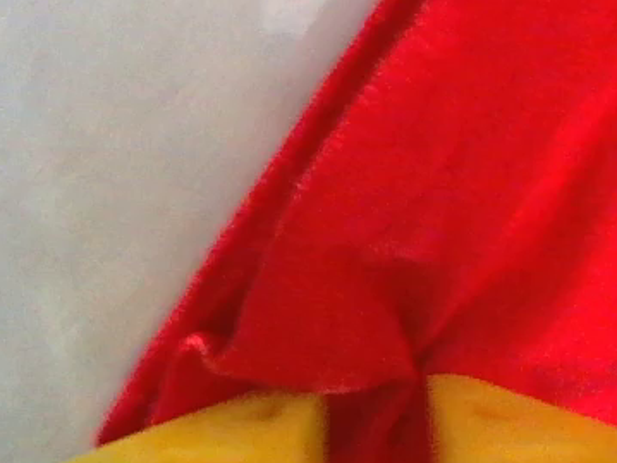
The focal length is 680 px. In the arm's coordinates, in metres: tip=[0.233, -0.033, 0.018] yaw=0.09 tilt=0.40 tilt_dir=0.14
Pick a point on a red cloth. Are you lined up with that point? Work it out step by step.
Red cloth: pixel (605, 172)
Going straight down, the gripper lands at: (373, 409)
Error right in the image ~ 0.033 m
Error up in the image ~ 0.030 m
Image right, in the arm's axes = (cos(yaw), sin(yaw)) = (cos(0.09), sin(0.09)) = (0.996, 0.090)
Image up, in the arm's axes = (-sin(yaw), cos(yaw)) = (-0.090, 0.996)
Move = error right * image right + error up * image up = 0.033 * (0.996, 0.090) + 0.030 * (-0.090, 0.996) = (0.030, 0.033) m
Goal = tip + move = (0.233, -0.033) + (0.030, 0.033) = (0.263, 0.000) m
Distance to move = sqrt(0.030**2 + 0.033**2) = 0.045 m
Lined up (within 0.02 m)? 0.045 >= 0.02, so no
